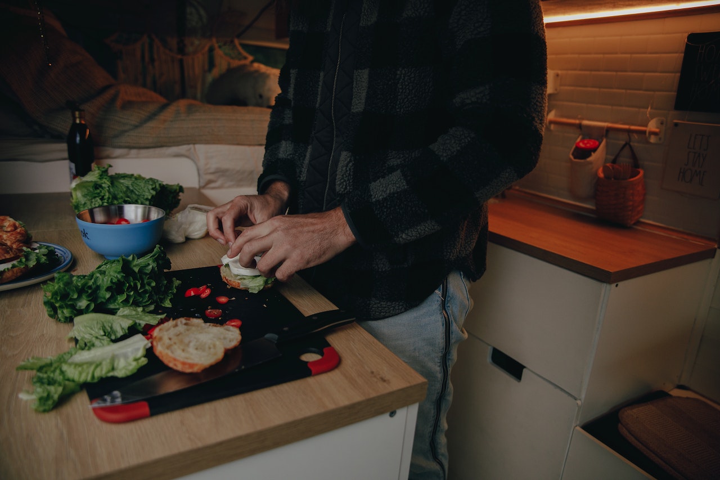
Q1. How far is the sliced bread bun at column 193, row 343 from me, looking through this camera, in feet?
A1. 2.3 feet

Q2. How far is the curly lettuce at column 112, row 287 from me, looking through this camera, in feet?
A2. 2.5 feet

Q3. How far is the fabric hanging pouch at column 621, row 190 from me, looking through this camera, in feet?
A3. 4.9 feet

